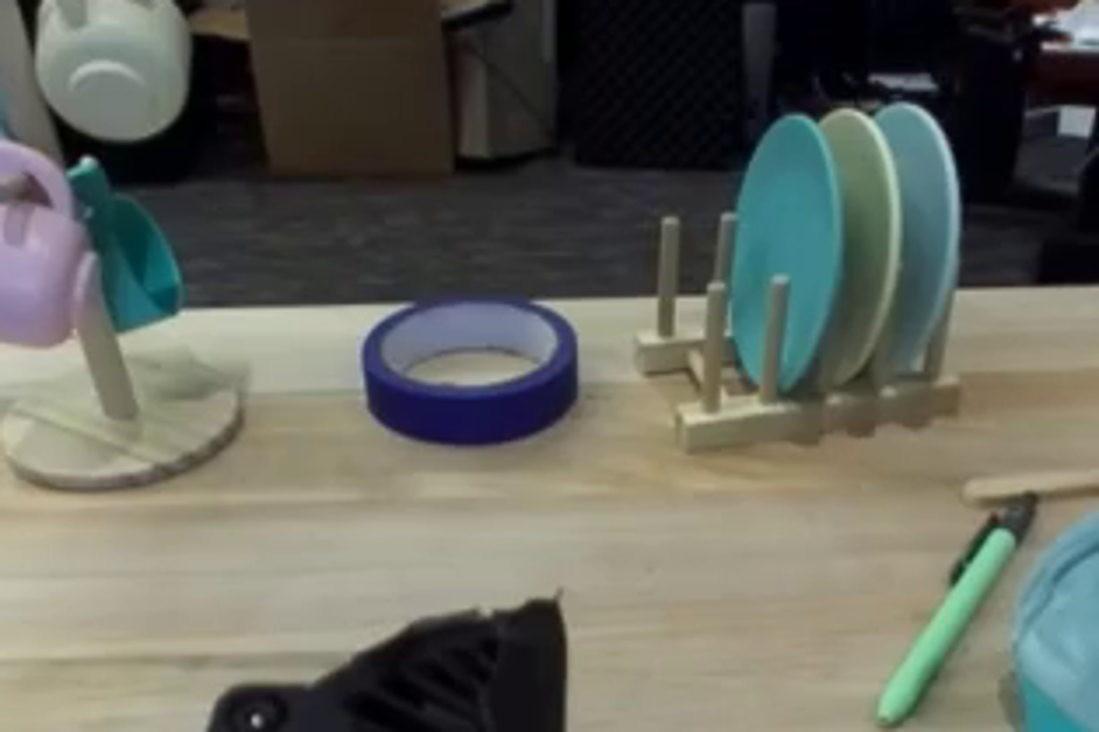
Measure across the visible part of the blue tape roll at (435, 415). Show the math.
True size ≈ 9.2 cm
Edge pixels: (365, 371), (575, 371)
Apparent size = 575 − 365 = 210 px
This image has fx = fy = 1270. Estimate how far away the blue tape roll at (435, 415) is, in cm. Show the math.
Distance from the camera = focal length × true size / apparent size = 1270 × 9.2 / 210 = 55.6 cm
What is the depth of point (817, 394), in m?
0.545
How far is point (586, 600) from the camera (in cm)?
46.3
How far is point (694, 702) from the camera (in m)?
0.421
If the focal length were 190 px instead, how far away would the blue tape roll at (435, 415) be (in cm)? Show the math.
Distance from the camera = focal length × true size / apparent size = 190 × 9.2 / 210 = 8.3 cm
